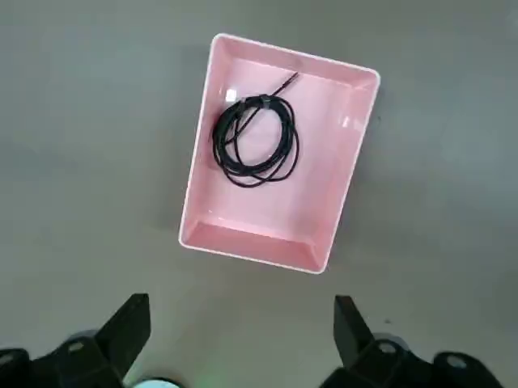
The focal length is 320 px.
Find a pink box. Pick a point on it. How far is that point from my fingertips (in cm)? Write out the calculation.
Where the fingertips would meet: pixel (243, 300), depth ~ 15.6 cm
Pink box: pixel (281, 224), depth ~ 59.8 cm
Forward = object depth - fingertip depth = 59.8 - 15.6 = 44.2 cm
Right of the fingertips ~ 4.8 cm
Down from the fingertips ~ -0.2 cm
Distance = sqrt(forward**2 + right**2 + down**2) = sqrt(44.2**2 + 4.8**2 + (-0.2)**2) = 44.5 cm
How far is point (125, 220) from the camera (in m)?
0.595
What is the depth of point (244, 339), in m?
0.658
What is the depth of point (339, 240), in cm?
60.5
